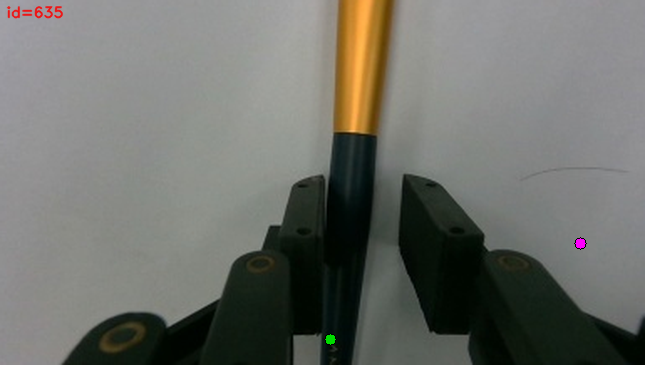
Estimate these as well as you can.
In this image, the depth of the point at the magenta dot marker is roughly 0.11 meters.
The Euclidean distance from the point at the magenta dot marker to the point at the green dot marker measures 0.08 meters.
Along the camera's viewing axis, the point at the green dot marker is 0.10 meters out.
